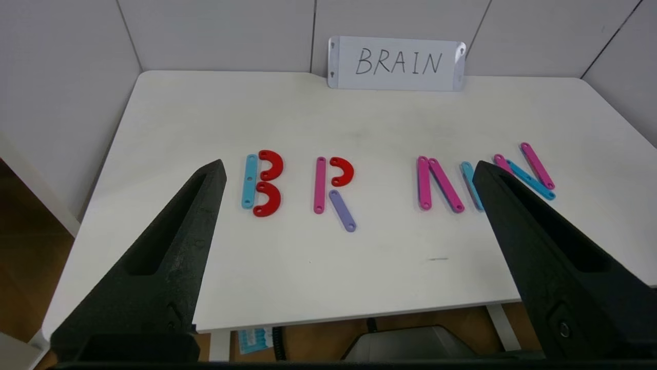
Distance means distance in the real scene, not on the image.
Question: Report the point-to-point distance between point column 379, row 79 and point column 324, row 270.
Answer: 51.0 centimetres

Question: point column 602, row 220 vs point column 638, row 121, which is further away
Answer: Point column 638, row 121 is further.

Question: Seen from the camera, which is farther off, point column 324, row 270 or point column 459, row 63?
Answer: Point column 459, row 63 sits farther back.

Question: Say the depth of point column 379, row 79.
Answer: The camera is 81.1 centimetres from point column 379, row 79.

